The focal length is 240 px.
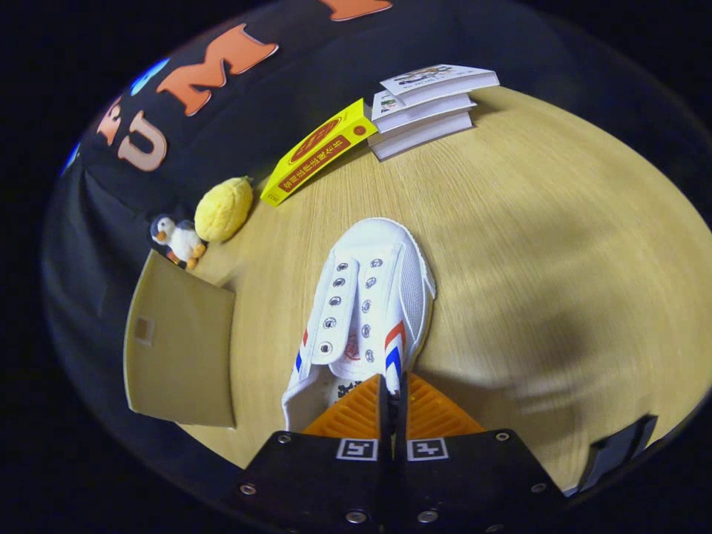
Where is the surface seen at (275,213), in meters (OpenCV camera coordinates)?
(-0.158, -0.118, 0.445)

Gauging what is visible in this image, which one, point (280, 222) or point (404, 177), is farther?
point (280, 222)

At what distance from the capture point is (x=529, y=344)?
0.358 ft

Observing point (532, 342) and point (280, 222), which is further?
point (280, 222)

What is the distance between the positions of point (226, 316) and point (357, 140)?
0.371 metres

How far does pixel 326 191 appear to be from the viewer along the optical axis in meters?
0.369

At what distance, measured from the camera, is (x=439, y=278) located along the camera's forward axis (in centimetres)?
17.3

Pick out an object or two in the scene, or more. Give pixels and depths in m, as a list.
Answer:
- white shoe (363, 311): 0.161 m

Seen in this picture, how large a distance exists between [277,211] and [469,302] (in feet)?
1.321

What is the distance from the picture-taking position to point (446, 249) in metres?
0.183

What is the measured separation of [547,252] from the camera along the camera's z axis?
0.128 m

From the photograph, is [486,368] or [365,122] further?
[365,122]

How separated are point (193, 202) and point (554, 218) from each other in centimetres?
109.5

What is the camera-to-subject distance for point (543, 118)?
0.195m

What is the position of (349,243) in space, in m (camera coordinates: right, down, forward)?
(-0.006, -0.022, 0.203)

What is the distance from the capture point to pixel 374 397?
108 millimetres

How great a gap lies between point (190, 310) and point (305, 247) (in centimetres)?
20.1

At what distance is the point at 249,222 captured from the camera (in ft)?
1.678
